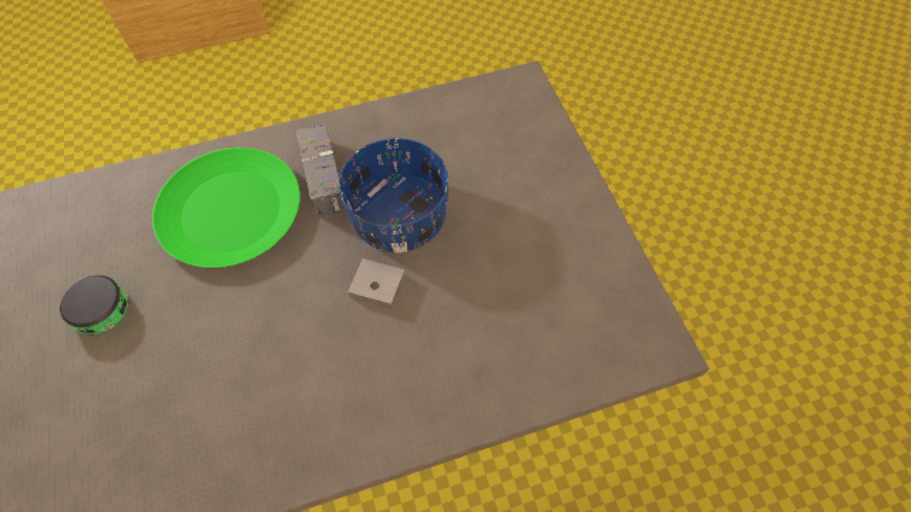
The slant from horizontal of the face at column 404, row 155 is 86°.
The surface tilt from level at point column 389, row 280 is 1°.
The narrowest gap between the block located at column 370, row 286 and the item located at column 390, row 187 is 30mm.
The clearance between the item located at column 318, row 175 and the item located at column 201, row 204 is 17mm.
